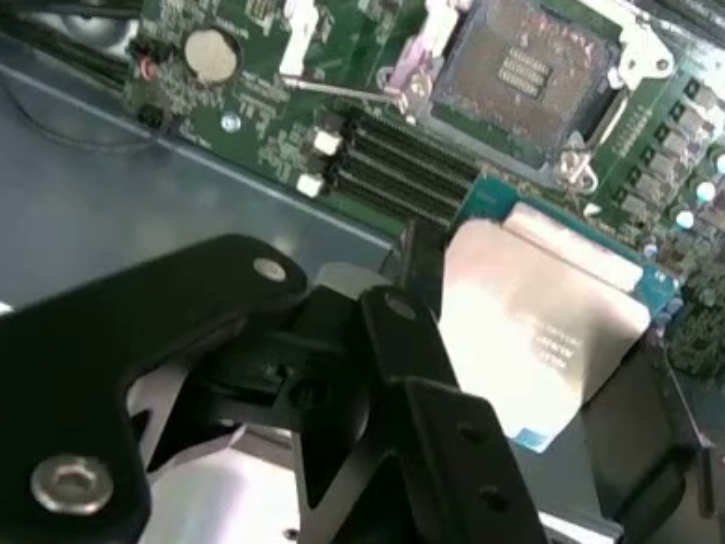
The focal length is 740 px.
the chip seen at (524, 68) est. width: 6.0 centimeters
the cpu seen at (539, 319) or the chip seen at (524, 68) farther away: the chip
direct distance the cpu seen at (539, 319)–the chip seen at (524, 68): 17.9 centimeters
